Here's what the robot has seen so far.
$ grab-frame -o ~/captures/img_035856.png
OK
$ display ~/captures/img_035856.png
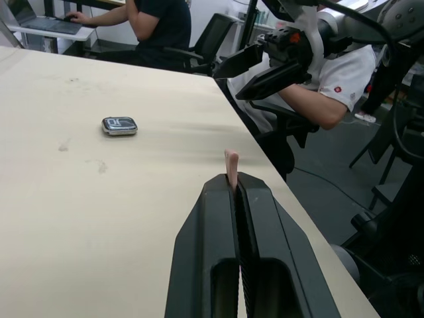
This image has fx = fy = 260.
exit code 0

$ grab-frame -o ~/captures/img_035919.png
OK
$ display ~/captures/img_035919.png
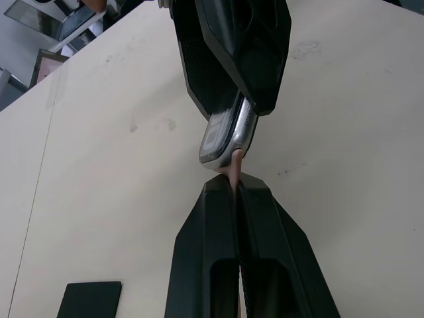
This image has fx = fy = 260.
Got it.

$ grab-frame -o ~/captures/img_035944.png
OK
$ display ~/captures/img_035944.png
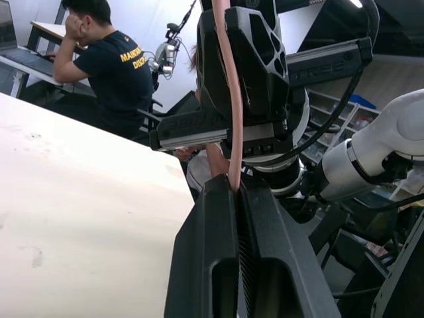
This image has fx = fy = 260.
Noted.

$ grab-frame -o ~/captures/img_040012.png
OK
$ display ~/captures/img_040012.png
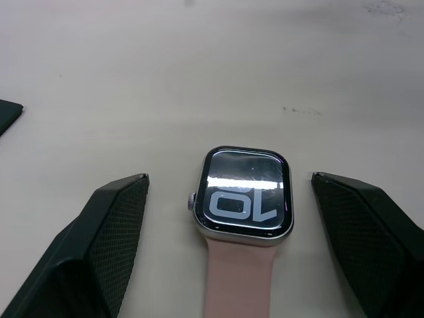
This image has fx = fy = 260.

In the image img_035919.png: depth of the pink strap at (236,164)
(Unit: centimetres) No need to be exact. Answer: 8cm
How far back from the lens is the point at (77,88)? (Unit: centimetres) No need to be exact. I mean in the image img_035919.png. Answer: 45cm
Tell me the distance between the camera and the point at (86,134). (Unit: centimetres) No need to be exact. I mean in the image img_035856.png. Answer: 31cm
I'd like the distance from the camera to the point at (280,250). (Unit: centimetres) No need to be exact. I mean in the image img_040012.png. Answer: 9cm
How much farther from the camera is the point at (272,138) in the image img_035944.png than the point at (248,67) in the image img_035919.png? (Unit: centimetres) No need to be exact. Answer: 5cm
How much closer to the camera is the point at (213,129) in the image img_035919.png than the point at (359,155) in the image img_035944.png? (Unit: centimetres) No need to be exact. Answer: 16cm
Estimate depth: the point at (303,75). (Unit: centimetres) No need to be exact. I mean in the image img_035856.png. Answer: 30cm
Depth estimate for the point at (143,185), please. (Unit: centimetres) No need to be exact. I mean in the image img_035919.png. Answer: 23cm
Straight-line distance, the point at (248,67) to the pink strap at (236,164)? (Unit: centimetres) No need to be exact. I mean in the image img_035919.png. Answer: 3cm
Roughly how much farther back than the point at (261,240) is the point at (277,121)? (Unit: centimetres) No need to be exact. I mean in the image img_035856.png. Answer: 86cm
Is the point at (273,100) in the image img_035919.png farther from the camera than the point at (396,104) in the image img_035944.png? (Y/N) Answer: N
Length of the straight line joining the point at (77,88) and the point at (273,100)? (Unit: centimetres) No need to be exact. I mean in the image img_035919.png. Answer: 46cm
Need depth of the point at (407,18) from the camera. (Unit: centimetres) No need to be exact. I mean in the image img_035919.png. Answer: 19cm
